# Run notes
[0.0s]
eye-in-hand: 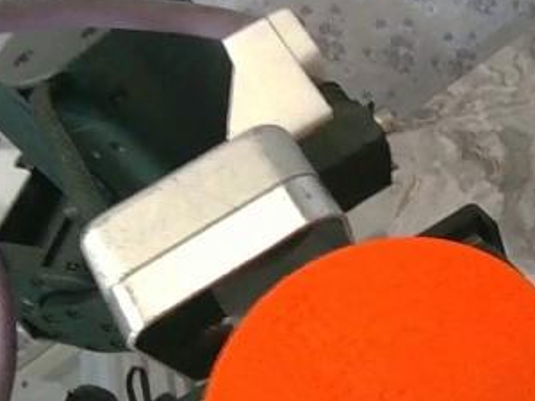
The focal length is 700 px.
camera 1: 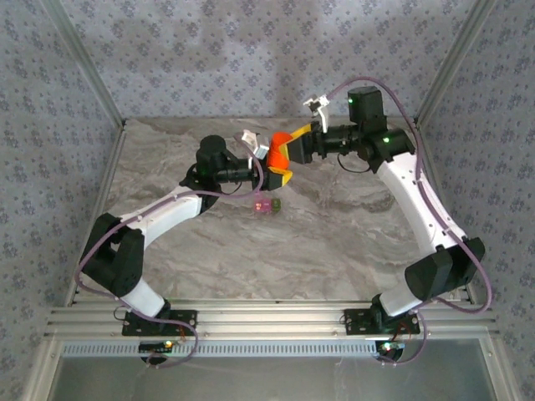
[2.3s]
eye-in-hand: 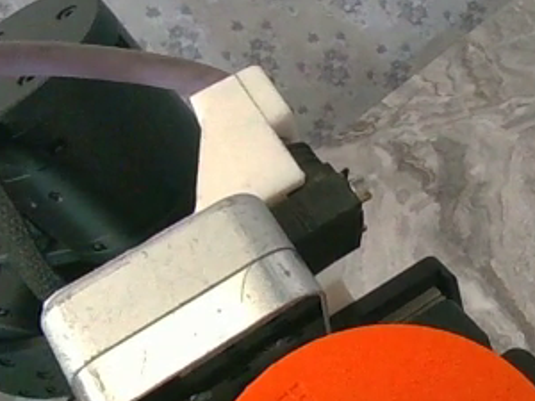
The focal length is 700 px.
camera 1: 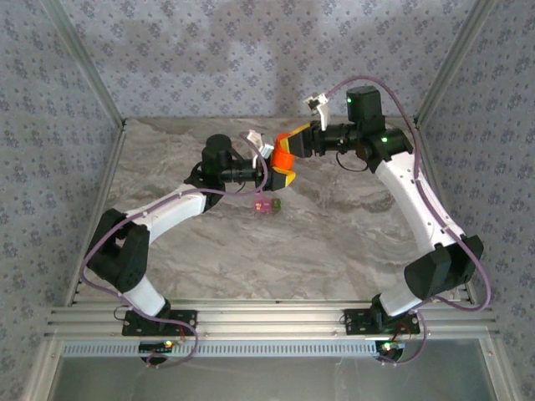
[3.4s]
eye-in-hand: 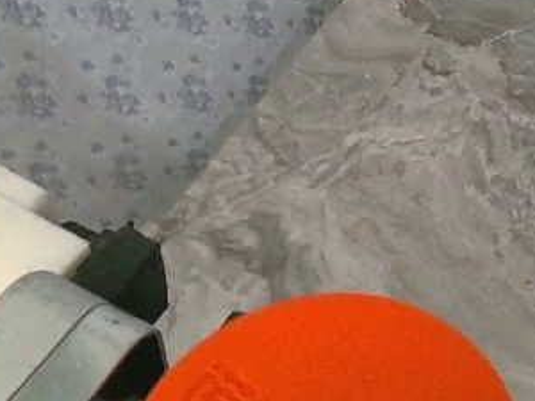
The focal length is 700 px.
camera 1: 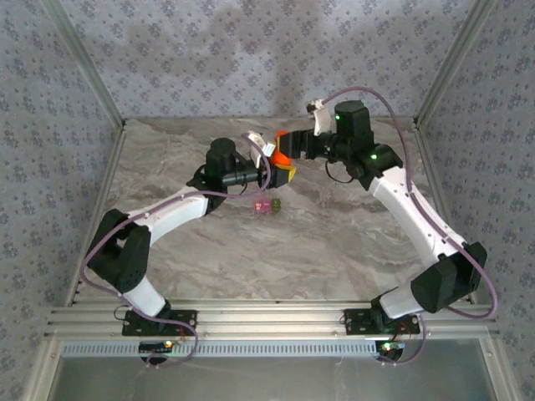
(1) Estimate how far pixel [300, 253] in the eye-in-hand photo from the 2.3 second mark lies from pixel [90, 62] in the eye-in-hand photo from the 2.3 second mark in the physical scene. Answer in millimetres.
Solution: 63 millimeters.
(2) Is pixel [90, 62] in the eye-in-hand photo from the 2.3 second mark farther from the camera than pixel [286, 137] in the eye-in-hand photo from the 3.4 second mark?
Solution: Nope.
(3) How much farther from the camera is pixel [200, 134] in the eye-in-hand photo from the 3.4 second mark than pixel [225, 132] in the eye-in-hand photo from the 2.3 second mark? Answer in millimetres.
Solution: 696 millimeters.
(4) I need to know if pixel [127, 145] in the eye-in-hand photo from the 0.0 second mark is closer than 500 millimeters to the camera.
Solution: Yep.
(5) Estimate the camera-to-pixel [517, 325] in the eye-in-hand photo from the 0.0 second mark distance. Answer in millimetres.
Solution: 82 millimeters.
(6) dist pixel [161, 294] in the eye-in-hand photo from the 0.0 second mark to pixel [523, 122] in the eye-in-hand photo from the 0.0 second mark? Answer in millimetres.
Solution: 598 millimeters.
